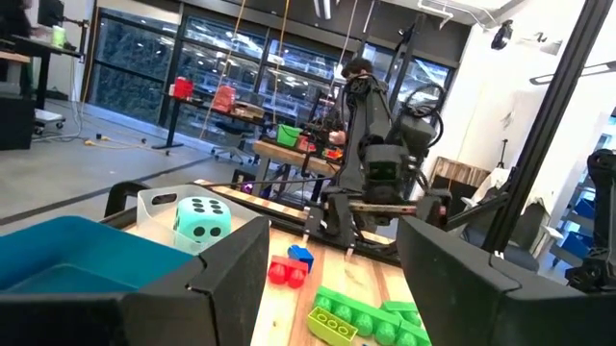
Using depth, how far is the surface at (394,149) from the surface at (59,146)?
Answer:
Around 158.9 inches.
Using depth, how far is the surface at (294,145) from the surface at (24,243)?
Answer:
Around 73.5 inches.
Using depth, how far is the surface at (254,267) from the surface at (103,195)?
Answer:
Around 117.0 inches.
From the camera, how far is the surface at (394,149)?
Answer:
Around 17.2 inches.
